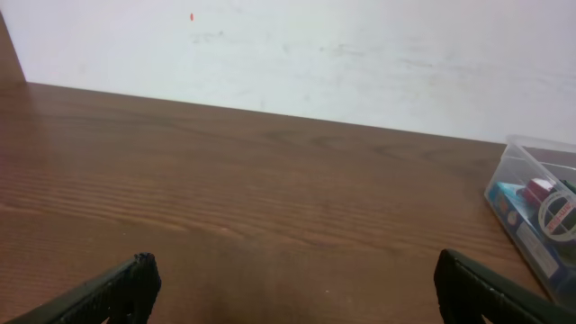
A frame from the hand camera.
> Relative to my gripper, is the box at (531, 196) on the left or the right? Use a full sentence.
In the photo, the box is found to the right of the gripper.
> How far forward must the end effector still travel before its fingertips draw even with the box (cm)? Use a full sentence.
The approach-axis offset between the TCP and the box is 23.1 cm.
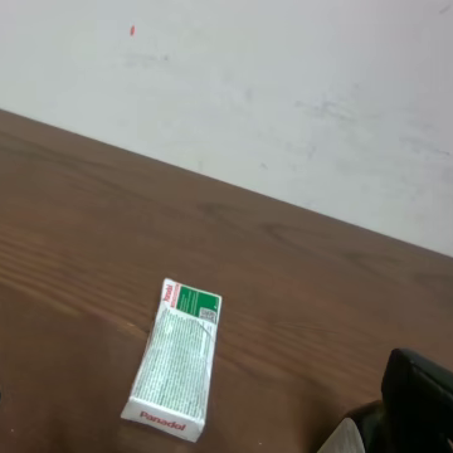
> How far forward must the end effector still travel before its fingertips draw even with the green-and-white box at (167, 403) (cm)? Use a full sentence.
The approach-axis offset between the TCP and the green-and-white box is 10.6 cm.
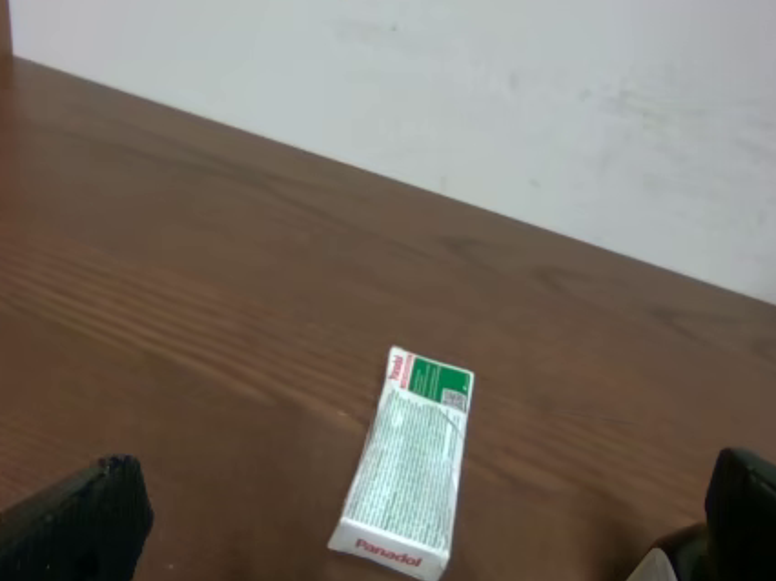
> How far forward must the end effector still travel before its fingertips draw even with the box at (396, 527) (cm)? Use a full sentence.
The approach-axis offset between the TCP and the box at (396, 527) is 10.6 cm.
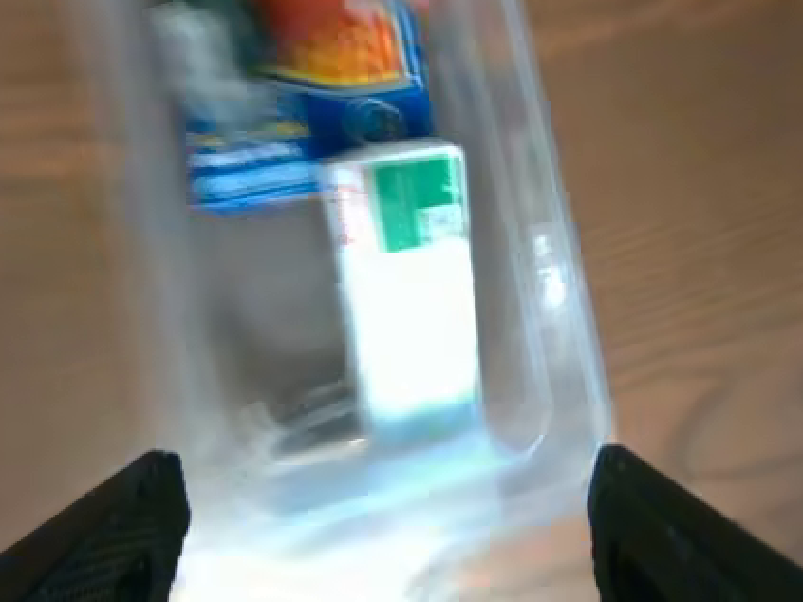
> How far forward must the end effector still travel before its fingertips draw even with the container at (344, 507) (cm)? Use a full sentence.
The approach-axis offset between the TCP and the container is 13.0 cm.
